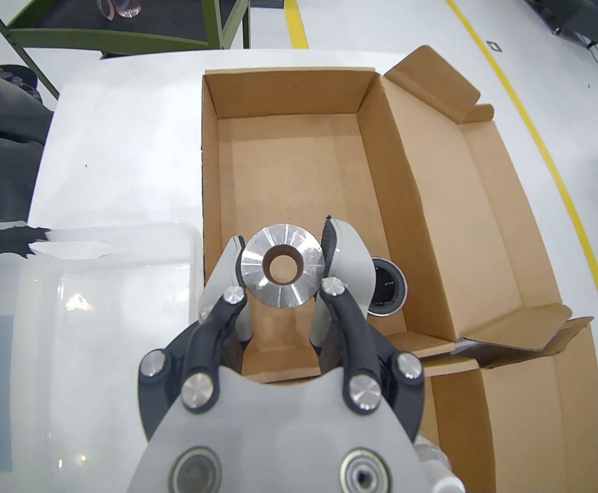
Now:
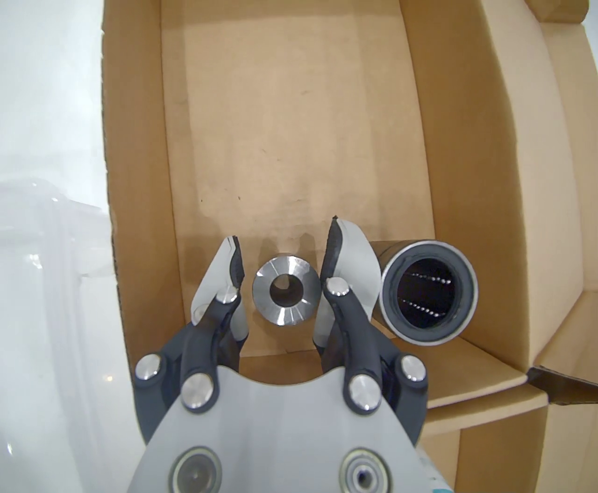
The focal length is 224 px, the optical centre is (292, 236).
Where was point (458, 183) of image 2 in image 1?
[399, 230]
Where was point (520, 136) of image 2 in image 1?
[424, 202]
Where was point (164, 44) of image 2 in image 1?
[219, 151]
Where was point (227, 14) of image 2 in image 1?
[257, 136]
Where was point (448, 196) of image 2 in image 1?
[395, 239]
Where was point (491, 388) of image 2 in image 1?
[430, 351]
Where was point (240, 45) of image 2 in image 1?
[265, 154]
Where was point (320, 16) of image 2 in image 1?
[312, 137]
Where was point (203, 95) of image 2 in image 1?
[243, 181]
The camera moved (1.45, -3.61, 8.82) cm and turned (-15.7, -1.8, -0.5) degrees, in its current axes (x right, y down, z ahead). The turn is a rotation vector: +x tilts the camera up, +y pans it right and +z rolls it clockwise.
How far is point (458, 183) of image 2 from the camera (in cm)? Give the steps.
Match in image 1: (399, 230)
Lens distortion: too large to triangulate
Estimated depth ≈ 15.1 cm
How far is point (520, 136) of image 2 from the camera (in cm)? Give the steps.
Match in image 1: (424, 202)
Lens distortion: too large to triangulate
Estimated depth ≈ 11.2 cm
